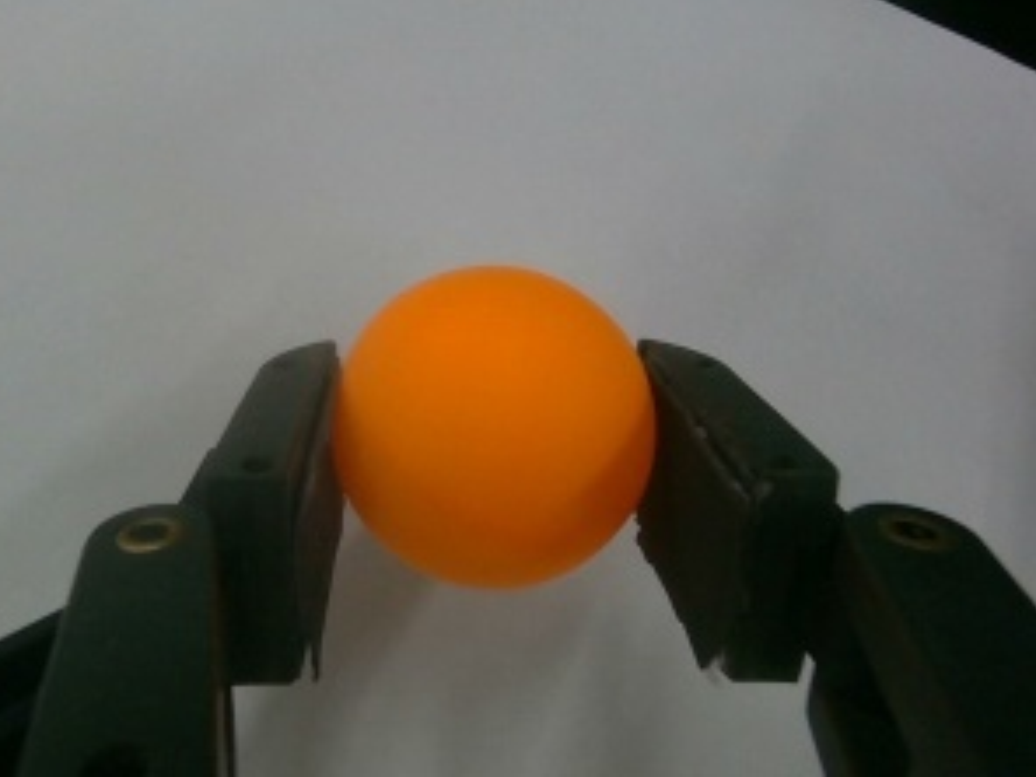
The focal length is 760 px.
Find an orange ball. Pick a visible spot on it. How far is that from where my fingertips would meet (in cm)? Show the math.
Where the fingertips would meet: pixel (478, 407), depth ≈ 11.4 cm
Orange ball: pixel (491, 439), depth ≈ 6.9 cm
Ahead = object depth - fingertip depth = 6.9 - 11.4 = -4.5 cm
Right of the fingertips ≈ -0.3 cm
Down from the fingertips ≈ 0.0 cm
Straight-line distance = sqrt(ahead^2 + right^2 + down^2) = sqrt((-4.5)^2 + (-0.3)^2 + 0.0^2) = 4.5 cm
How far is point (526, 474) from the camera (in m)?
0.07
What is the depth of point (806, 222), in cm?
19.5
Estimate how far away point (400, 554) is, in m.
0.08
